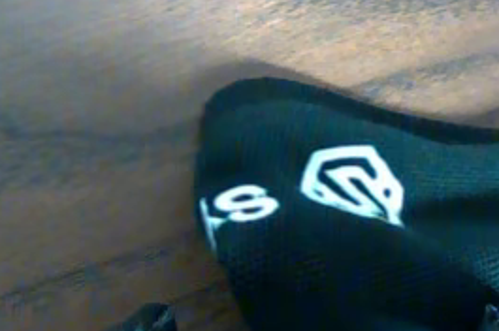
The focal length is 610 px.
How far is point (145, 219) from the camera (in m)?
0.110
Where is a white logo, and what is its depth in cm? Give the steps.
Location: (349, 181)
Opposite edges: (306, 166), (401, 190)
Span in pixels = √((401 − 306)² + (190 − 166)²) = 98 px
True span ≈ 1.8 cm
Distance = focal length × true span / span in pixels = 610 × 1.8 / 98 = 11.2 cm
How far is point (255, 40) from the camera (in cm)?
12.6
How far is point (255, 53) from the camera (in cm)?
12.5
